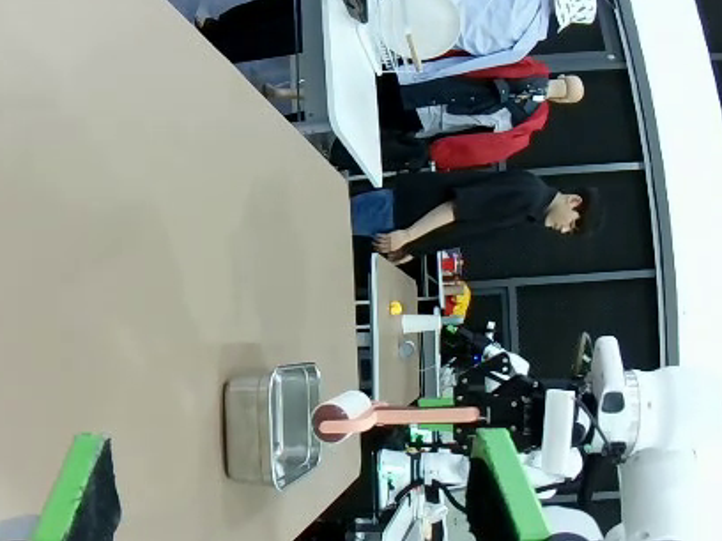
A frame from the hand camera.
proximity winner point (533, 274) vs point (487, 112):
point (487, 112)
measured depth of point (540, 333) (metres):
4.72
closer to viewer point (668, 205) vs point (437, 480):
point (437, 480)
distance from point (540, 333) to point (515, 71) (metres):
2.42
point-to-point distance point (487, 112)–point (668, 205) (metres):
2.17
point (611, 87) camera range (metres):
4.75
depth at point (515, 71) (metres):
2.83
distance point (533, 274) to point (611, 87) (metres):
1.64
